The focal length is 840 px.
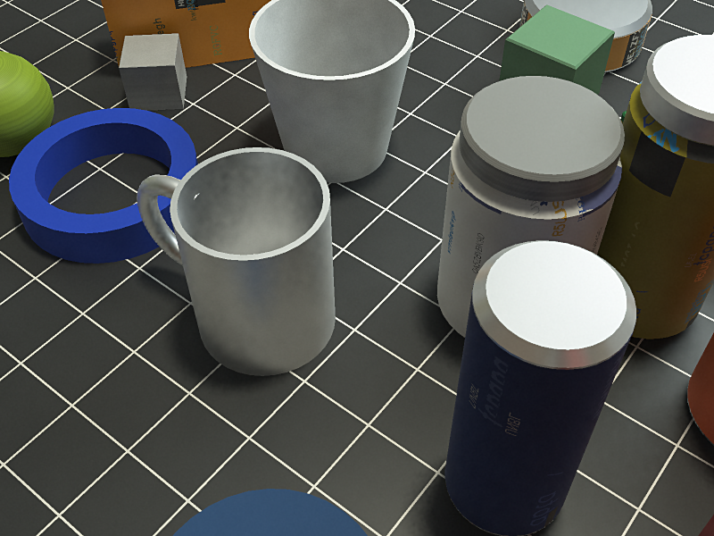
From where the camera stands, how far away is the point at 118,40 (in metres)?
0.548

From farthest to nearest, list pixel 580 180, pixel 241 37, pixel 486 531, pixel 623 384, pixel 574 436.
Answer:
1. pixel 241 37
2. pixel 623 384
3. pixel 486 531
4. pixel 580 180
5. pixel 574 436

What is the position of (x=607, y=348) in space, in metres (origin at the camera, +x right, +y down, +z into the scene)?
(0.077, 0.025, 0.261)

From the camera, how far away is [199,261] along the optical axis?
0.358 m

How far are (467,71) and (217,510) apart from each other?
34.4 centimetres

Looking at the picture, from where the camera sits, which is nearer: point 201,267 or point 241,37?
point 201,267

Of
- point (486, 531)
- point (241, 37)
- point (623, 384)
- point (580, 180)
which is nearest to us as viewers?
point (580, 180)

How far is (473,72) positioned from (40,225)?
0.296m

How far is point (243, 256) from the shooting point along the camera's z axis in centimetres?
34.9

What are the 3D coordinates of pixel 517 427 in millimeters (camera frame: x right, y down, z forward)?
(55, 55, 289)

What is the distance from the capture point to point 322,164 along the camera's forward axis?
0.487m

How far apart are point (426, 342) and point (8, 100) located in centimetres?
27.3

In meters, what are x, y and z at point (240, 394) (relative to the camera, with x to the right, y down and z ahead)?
(-0.056, 0.061, 0.406)

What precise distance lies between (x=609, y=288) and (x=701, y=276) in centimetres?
13.4

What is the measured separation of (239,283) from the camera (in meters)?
0.359

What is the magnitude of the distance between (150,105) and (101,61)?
0.069 metres

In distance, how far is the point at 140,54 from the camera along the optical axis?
528 mm

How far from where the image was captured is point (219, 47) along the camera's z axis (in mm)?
570

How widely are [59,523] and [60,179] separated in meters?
0.221

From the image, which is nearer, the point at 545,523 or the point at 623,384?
the point at 545,523

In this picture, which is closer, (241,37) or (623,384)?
(623,384)

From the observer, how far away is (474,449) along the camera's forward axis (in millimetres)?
318

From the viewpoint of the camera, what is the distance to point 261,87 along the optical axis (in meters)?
0.561
